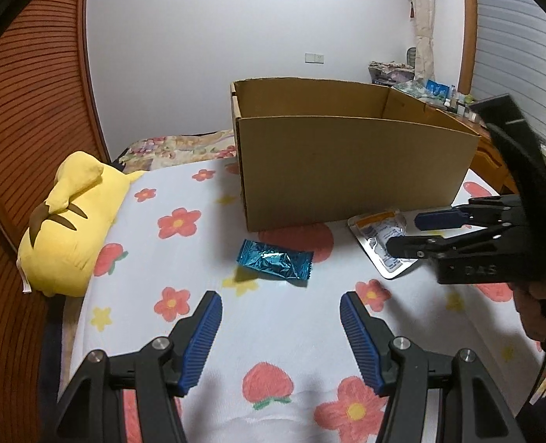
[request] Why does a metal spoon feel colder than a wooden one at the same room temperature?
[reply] Metal conducts heat away from your skin faster than wood does.
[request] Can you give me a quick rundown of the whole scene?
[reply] An open cardboard box stands on a table with a shiny blue packet and a silvery packet near it. Black gripper fingers reach in from the bottom, and another black gripper comes in from the right with part of a hand behind it. A yellow plush toy sits off to the left, and there's a plain pale wall at the back.
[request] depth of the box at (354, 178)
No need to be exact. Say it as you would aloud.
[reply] two hundred twenty-four millimetres
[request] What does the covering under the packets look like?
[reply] It's a white covering printed with red and pink flowers, strawberries and small yellow flowers.
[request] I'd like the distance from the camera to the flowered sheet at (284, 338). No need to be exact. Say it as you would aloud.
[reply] one hundred sixty-five millimetres
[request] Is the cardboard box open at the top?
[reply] Yes, its top is open and you can see the inside walls.
